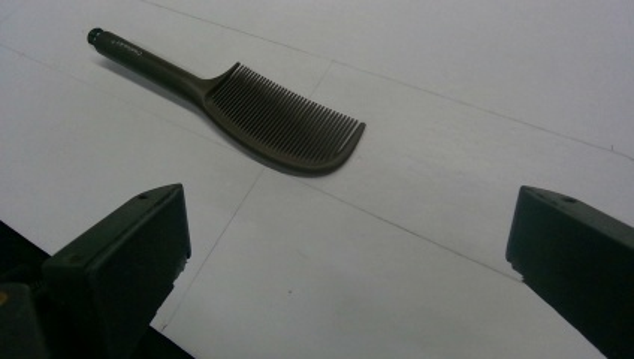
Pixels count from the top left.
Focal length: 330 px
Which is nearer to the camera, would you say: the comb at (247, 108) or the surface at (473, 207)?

The surface at (473, 207)

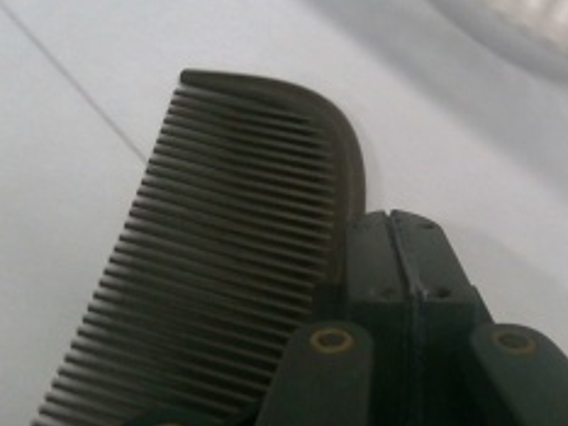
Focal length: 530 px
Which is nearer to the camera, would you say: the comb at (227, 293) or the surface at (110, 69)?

The comb at (227, 293)

